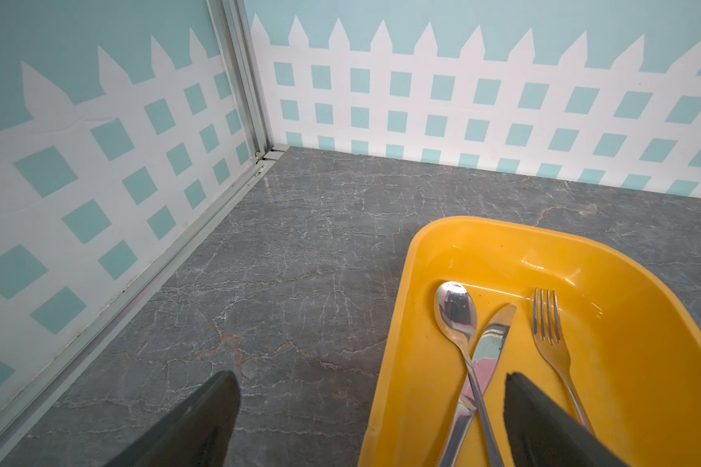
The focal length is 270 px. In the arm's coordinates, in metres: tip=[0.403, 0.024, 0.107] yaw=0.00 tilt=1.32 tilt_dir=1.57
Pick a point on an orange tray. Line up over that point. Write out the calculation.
Orange tray: pixel (669, 415)
Going straight down, the gripper lands at: (364, 424)
Error right in the picture ~ 0.170 m
Error up in the picture ~ 0.013 m
Picture right, in the arm's axes = (cos(yaw), sin(yaw)) = (cos(0.00), sin(0.00)) = (1.000, 0.000)
Picture up, in the arm's axes = (-sin(yaw), cos(yaw)) = (0.000, 1.000)
Move = error right * picture right + error up * picture up = 0.170 * (1.000, 0.000) + 0.013 * (0.000, 1.000) = (0.170, 0.013) m
New position = tip + move = (0.403, 0.024) + (0.170, 0.013) = (0.573, 0.037) m
Length of the move = sqrt(0.170**2 + 0.013**2) = 0.170 m
Lined up to begin with (within 0.02 m)? 0.170 >= 0.02, so no
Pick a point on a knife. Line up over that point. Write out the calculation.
Knife: pixel (491, 342)
Going straight down, the gripper lands at: (364, 424)
Error right in the picture ~ 0.100 m
Error up in the picture ~ 0.070 m
Picture right, in the arm's axes = (cos(yaw), sin(yaw)) = (cos(0.00), sin(0.00)) = (1.000, 0.000)
Picture up, in the arm's axes = (-sin(yaw), cos(yaw)) = (0.000, 1.000)
Move = error right * picture right + error up * picture up = 0.100 * (1.000, 0.000) + 0.070 * (0.000, 1.000) = (0.100, 0.070) m
New position = tip + move = (0.403, 0.024) + (0.100, 0.070) = (0.503, 0.094) m
Length of the move = sqrt(0.100**2 + 0.070**2) = 0.122 m
Lined up to begin with (within 0.02 m)? 0.122 >= 0.02, so no
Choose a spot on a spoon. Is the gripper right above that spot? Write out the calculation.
Spoon: pixel (454, 308)
Going straight down, the gripper lands at: (364, 424)
Error right in the picture ~ 0.070 m
Error up in the picture ~ 0.084 m
Picture right, in the arm's axes = (cos(yaw), sin(yaw)) = (cos(0.00), sin(0.00)) = (1.000, 0.000)
Picture up, in the arm's axes = (-sin(yaw), cos(yaw)) = (0.000, 1.000)
Move = error right * picture right + error up * picture up = 0.070 * (1.000, 0.000) + 0.084 * (0.000, 1.000) = (0.070, 0.084) m
New position = tip + move = (0.403, 0.024) + (0.070, 0.084) = (0.473, 0.108) m
Length of the move = sqrt(0.070**2 + 0.084**2) = 0.109 m
Lined up (within 0.02 m)? 0.109 >= 0.02, so no
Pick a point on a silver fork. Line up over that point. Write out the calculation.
Silver fork: pixel (548, 332)
Going straight down, the gripper lands at: (364, 424)
Error right in the picture ~ 0.147 m
Error up in the picture ~ 0.077 m
Picture right, in the arm's axes = (cos(yaw), sin(yaw)) = (cos(0.00), sin(0.00)) = (1.000, 0.000)
Picture up, in the arm's axes = (-sin(yaw), cos(yaw)) = (0.000, 1.000)
Move = error right * picture right + error up * picture up = 0.147 * (1.000, 0.000) + 0.077 * (0.000, 1.000) = (0.147, 0.077) m
New position = tip + move = (0.403, 0.024) + (0.147, 0.077) = (0.550, 0.101) m
Length of the move = sqrt(0.147**2 + 0.077**2) = 0.166 m
Lined up to begin with (within 0.02 m)? 0.166 >= 0.02, so no
